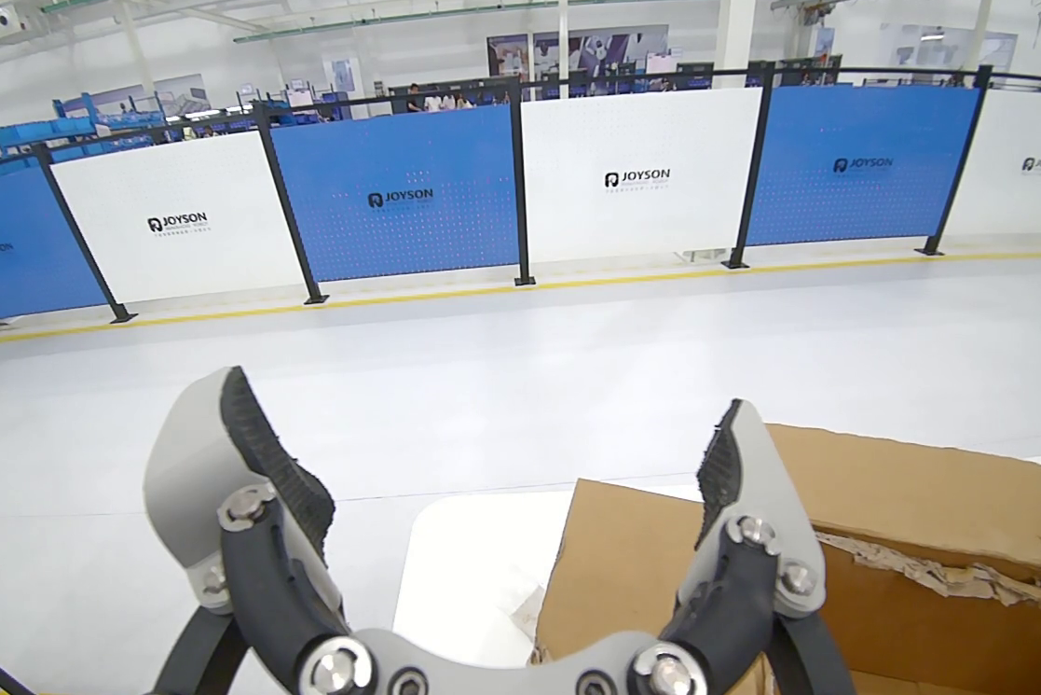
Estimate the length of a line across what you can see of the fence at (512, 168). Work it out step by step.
Real size ≈ 112.9 cm
Edge pixels: (506, 80), (521, 283)
Size in the image = √((521 − 506)² + (283 − 80)²) = 204 px
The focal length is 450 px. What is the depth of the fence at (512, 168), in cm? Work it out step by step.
Distance = focal length × real size / size in the image = 450 × 112.9 / 204 = 249.0 cm
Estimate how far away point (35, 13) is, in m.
6.578
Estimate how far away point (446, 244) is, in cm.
281.2
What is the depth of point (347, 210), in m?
2.660
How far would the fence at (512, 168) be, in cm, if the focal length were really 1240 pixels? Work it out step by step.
Distance = focal length × real size / size in the image = 1240 × 112.9 / 204 = 686.3 cm
